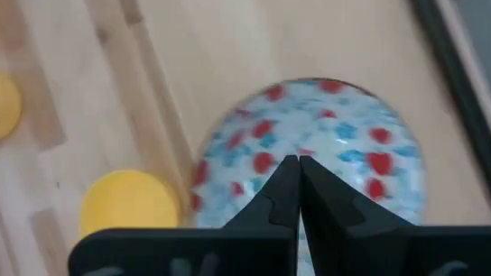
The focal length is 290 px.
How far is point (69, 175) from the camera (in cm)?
39.5
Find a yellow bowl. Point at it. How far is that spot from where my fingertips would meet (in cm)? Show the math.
Where the fingertips would meet: at (298, 165), depth ≈ 10.9 cm
Yellow bowl: at (131, 200), depth ≈ 38.2 cm
Ahead = object depth − fingertip depth = 38.2 − 10.9 = 27.3 cm
Right of the fingertips ≈ -19.3 cm
Down from the fingertips ≈ 9.3 cm
Straight-line distance = √(ahead² + right² + down²) = √(27.3² + (-19.3)² + 9.3²) = 34.7 cm
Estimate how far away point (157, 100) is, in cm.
38.9
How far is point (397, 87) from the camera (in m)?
0.370
